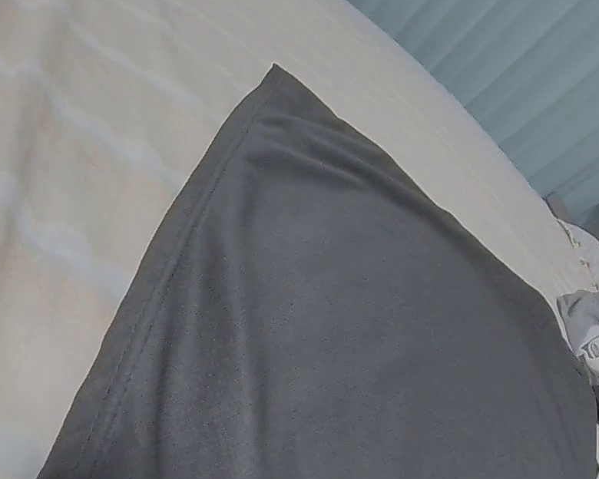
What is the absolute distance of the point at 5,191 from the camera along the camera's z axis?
0.137 meters

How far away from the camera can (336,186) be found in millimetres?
307

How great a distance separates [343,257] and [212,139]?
0.110 meters

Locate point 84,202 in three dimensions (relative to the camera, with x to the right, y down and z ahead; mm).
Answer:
(-93, -20, 162)

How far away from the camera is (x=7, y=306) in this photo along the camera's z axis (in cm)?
11.2

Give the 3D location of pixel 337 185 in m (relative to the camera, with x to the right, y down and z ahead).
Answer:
(0.028, -0.040, 0.309)

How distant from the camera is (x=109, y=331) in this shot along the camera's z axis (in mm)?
132

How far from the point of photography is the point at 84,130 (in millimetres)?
189

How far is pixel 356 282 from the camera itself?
0.836 feet

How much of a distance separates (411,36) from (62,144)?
5.155 feet

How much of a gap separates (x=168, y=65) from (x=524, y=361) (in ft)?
1.415

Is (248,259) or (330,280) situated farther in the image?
(330,280)

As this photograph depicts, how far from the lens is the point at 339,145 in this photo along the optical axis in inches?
14.25

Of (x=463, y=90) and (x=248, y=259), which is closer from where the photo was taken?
(x=248, y=259)

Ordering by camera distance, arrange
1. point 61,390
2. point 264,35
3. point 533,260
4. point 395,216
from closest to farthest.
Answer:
point 61,390, point 395,216, point 264,35, point 533,260

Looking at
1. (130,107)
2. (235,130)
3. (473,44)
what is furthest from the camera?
(473,44)

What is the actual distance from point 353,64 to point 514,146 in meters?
1.298

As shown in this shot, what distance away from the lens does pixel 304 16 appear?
663 mm

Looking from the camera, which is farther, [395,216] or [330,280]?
[395,216]

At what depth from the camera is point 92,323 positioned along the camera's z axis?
131mm

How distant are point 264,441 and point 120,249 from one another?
0.333 ft

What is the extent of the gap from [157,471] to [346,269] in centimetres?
17.3

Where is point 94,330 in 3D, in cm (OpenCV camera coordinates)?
(-7.4, 3.1, 13.0)
